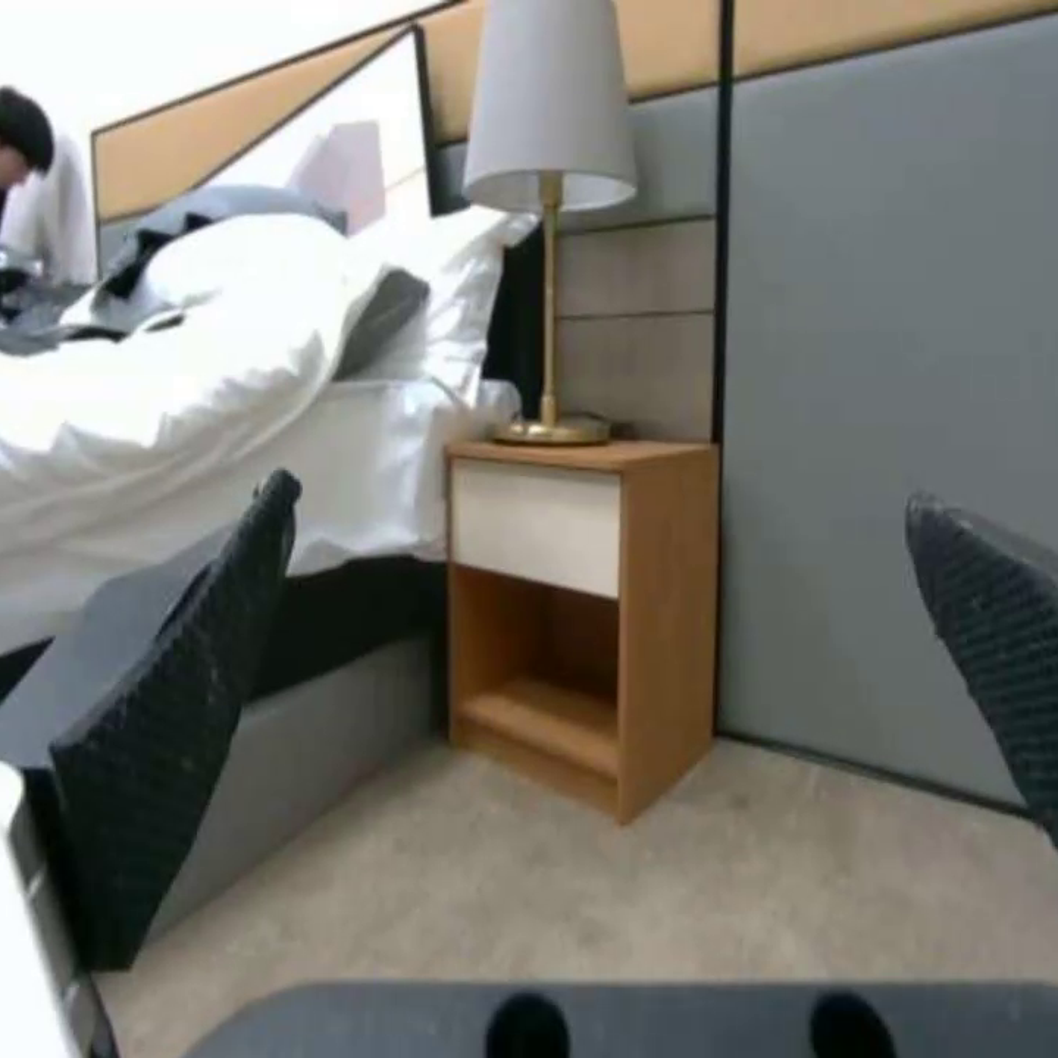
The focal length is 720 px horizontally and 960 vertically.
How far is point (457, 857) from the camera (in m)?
1.01
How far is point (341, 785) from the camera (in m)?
1.15
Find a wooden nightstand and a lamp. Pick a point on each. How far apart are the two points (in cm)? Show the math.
Wooden nightstand: pixel (581, 548), depth ~ 107.8 cm
Lamp: pixel (551, 141), depth ~ 111.3 cm
Difference in the image plane ~ 47.5 cm
Depth difference = 111.3 - 107.8 = 3.5 cm
Straight-line distance = sqrt(difference in the image plane**2 + depth difference**2) = sqrt(47.5**2 + 3.5**2) = 47.6 cm
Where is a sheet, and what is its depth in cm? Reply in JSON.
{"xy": [366, 450], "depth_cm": 109.4}
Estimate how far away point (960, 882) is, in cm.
95.0
